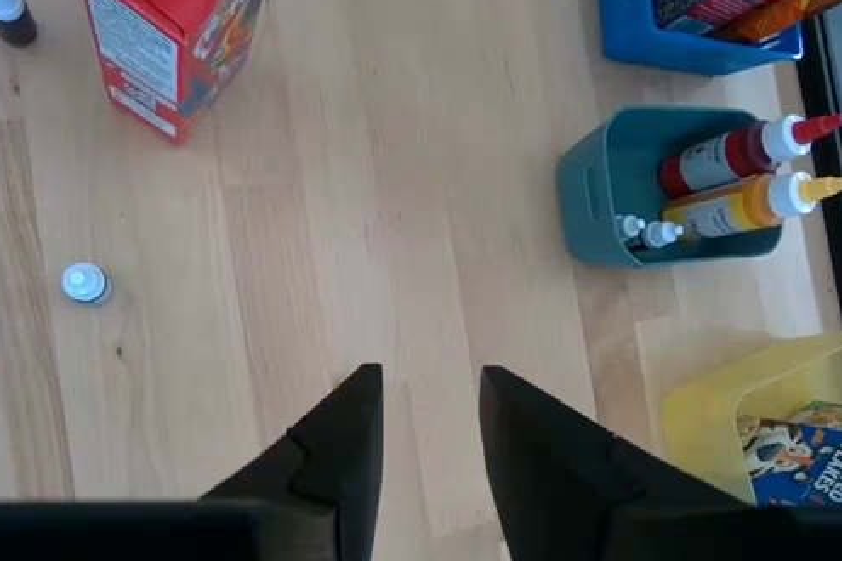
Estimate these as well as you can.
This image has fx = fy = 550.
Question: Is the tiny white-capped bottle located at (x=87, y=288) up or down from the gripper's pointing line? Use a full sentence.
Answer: For pointing at the tiny white-capped bottle located at (x=87, y=288), the required vertical shift in gripper coordinates is down.

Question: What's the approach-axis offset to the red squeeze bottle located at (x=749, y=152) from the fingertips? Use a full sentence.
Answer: Ignoring sideways offset, the red squeeze bottle located at (x=749, y=152) is ahead of the fingertips along the approach axis by 27.8 centimeters.

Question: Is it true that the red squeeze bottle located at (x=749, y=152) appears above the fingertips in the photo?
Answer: Yes.

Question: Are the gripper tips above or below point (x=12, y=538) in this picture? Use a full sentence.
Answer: In the picture, the gripper tips are above point (x=12, y=538).

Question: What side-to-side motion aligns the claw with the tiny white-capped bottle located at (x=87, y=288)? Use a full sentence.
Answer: Seen from the wrist camera, the tiny white-capped bottle located at (x=87, y=288) is offset from the fingertips by 14.9 centimeters left.

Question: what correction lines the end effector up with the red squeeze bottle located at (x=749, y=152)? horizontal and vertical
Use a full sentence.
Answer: Relative to where the gripper currently aims, the red squeeze bottle located at (x=749, y=152) lies 22.9 centimeters right and 1.8 centimeters up.

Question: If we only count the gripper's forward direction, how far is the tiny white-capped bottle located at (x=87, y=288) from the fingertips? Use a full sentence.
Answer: Ignoring sideways offset, the tiny white-capped bottle located at (x=87, y=288) is ahead of the fingertips along the approach axis by 14.3 centimeters.

